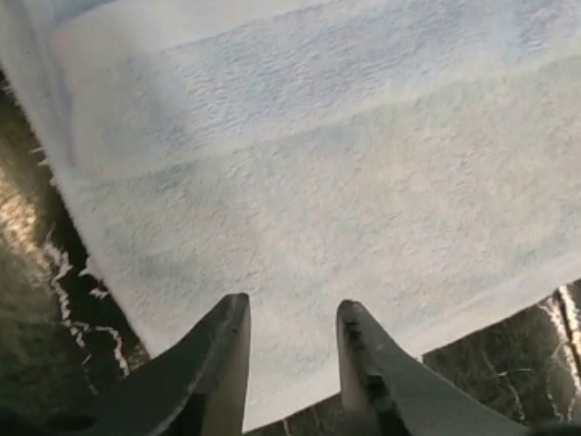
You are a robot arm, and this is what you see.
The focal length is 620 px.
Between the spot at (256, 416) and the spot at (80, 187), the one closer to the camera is the spot at (80, 187).
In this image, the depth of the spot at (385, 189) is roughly 212mm.
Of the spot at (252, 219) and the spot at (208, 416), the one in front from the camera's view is the spot at (208, 416).
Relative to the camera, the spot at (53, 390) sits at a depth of 201mm.
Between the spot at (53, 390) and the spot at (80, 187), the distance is 69mm.
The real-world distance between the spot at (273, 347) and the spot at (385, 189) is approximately 68mm.
